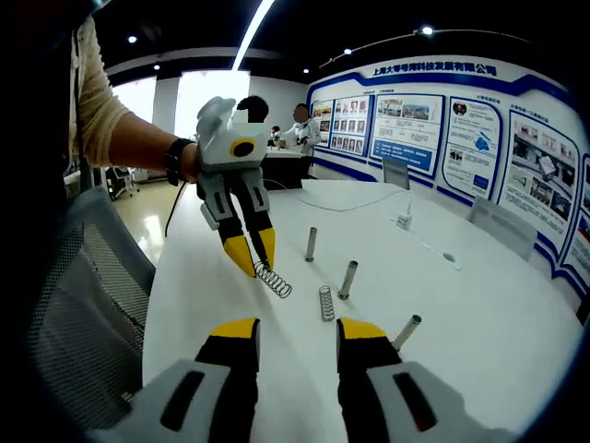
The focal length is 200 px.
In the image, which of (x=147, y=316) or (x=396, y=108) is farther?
(x=396, y=108)

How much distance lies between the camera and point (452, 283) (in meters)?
0.28

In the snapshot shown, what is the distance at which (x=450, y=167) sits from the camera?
1.57m

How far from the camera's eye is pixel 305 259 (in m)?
0.33

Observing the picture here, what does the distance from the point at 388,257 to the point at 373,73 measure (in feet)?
10.63

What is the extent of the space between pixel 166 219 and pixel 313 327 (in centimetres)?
244.3

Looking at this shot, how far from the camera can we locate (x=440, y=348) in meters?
0.16

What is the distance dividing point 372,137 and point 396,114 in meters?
0.57

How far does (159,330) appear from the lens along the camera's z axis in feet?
0.52

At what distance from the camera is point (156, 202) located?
2.43m

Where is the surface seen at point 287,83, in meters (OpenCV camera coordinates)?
(-0.282, -3.530, 3.770)

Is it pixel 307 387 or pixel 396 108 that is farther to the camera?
pixel 396 108

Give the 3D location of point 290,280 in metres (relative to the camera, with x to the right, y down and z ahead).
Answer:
(-0.012, 0.075, 0.278)

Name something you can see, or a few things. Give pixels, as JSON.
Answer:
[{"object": "mesh chair", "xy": [84, 315]}]

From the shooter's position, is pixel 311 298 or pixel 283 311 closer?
pixel 283 311

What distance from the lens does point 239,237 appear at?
7.77 inches

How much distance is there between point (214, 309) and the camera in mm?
207

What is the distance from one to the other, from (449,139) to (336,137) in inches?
88.01
